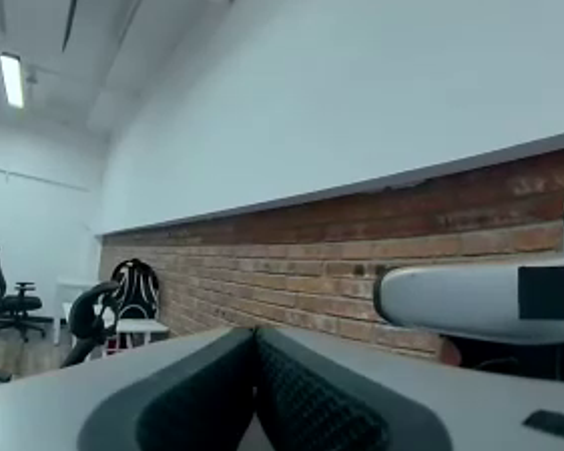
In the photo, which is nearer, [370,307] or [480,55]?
[480,55]

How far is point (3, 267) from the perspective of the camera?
337.6 cm

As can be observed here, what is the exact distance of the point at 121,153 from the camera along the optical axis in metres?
3.430

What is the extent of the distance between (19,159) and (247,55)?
435.7cm

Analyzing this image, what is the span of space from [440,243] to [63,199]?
16.273ft

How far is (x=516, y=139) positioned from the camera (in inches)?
20.74

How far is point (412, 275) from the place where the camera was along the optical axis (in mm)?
127

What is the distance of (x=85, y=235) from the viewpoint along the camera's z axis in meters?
4.202

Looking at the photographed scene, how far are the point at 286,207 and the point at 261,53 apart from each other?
0.742m

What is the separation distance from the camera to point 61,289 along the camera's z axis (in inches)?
140.51

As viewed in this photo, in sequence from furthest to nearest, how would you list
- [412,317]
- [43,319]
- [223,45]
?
[43,319]
[223,45]
[412,317]

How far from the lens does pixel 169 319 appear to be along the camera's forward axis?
6.439 ft

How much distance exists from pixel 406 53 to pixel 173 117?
181.6 centimetres

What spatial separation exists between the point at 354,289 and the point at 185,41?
243.2 cm

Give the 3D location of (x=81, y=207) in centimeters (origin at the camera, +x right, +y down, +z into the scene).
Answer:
(-311.6, -21.0, 417.4)

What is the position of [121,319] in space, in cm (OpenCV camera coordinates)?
(-110.1, 68.9, 195.3)

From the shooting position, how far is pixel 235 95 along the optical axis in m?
1.413

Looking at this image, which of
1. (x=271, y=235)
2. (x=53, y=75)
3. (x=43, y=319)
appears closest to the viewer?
(x=271, y=235)

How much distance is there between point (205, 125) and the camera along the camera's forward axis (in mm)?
1620

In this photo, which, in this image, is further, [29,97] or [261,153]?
[29,97]

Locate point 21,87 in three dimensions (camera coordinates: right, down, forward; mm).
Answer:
(-2964, -1500, 2514)

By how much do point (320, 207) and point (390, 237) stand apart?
0.300 metres
